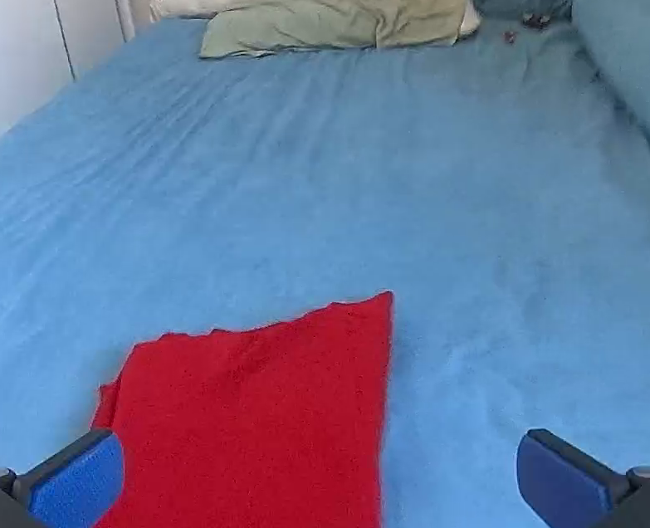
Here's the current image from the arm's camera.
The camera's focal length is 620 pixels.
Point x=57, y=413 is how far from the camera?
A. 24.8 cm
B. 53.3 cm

B.

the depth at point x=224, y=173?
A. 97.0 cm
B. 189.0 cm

A.

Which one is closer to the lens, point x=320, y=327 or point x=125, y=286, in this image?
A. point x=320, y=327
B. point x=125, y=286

A.

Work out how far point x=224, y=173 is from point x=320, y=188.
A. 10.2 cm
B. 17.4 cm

B.

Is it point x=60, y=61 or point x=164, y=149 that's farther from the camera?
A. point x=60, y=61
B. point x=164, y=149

A.

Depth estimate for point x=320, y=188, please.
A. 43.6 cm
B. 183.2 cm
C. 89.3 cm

C.

